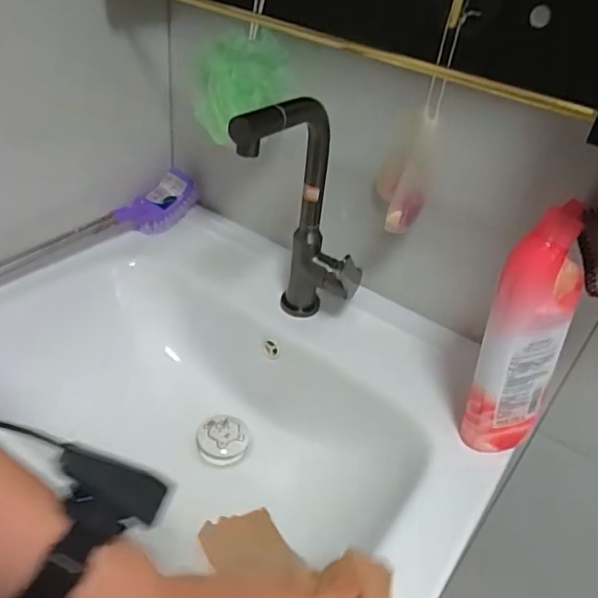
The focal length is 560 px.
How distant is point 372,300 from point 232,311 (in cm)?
18.9

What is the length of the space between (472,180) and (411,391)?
0.25 meters

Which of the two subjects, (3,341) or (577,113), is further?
(3,341)

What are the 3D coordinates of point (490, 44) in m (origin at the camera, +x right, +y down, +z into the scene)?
(0.178, -0.237, 0.518)

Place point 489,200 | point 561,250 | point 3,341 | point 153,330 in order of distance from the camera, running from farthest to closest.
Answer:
point 153,330, point 3,341, point 489,200, point 561,250

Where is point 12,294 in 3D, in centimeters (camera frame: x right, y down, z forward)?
(-35.7, -0.5, 69.5)

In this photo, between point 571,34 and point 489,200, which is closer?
point 571,34

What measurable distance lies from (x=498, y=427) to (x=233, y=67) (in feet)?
1.53

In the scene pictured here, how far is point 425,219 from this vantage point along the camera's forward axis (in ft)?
2.15

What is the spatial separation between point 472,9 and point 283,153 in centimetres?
34.0

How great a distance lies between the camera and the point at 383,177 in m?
0.62

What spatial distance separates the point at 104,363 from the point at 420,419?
0.40 metres

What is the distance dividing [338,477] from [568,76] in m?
0.49

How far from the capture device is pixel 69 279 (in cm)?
73.1

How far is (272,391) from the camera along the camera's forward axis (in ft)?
2.40

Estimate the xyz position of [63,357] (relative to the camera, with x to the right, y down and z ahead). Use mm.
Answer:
(-297, 74, 701)

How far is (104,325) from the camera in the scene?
2.394 ft

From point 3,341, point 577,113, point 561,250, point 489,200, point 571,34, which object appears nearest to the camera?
point 577,113

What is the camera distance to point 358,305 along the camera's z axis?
73.8cm

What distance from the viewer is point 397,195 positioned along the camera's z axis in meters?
0.58

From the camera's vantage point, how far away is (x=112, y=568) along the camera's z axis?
1.095 feet

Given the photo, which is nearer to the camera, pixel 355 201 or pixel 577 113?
pixel 577 113

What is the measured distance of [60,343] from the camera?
2.315ft
